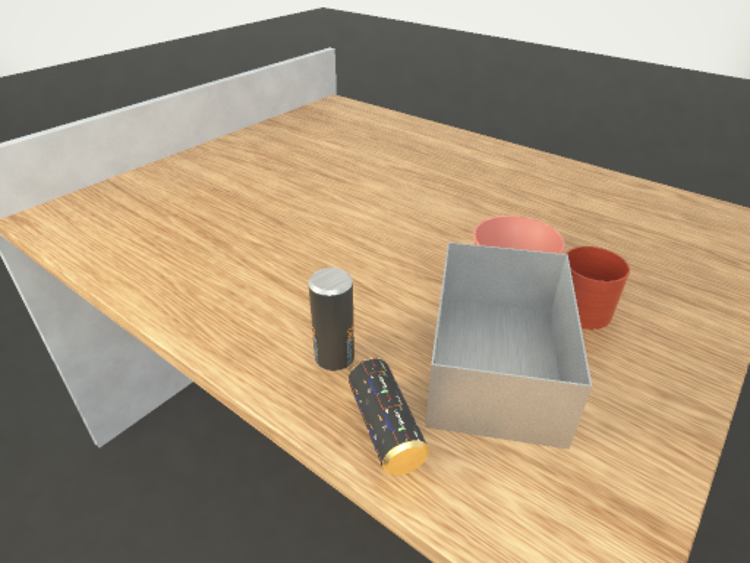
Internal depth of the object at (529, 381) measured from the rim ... 4.0 in
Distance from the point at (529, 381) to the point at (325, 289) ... 9.7 in
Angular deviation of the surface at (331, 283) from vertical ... 88 degrees
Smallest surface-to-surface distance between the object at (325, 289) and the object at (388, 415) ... 1.3 in
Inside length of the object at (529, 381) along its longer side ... 9.4 in
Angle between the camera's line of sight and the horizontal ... 37 degrees
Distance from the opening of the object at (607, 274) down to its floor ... 3.2 in
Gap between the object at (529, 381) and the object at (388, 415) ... 0.7 in
